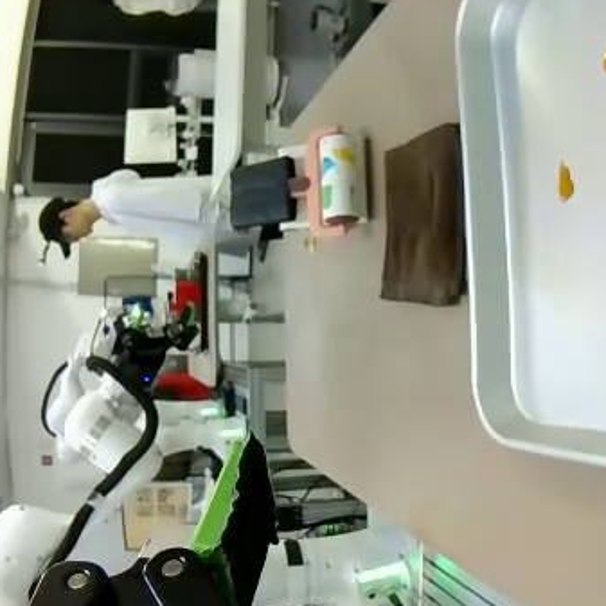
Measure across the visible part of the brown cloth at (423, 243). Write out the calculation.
Physical size ≈ 15.8 cm
Edges: (423, 135), (423, 303)
Size in pixels = 303 − 135 = 168 px
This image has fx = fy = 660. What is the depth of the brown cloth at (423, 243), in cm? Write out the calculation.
Distance = focal length × physical size / size in pixels = 660 × 15.8 / 168 = 62.1 cm
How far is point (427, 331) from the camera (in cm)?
61.5
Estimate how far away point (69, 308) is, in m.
5.653
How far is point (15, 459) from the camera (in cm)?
517.3
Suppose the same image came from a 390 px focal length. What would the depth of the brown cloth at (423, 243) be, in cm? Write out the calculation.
Distance = focal length × physical size / size in pixels = 390 × 15.8 / 168 = 36.7 cm
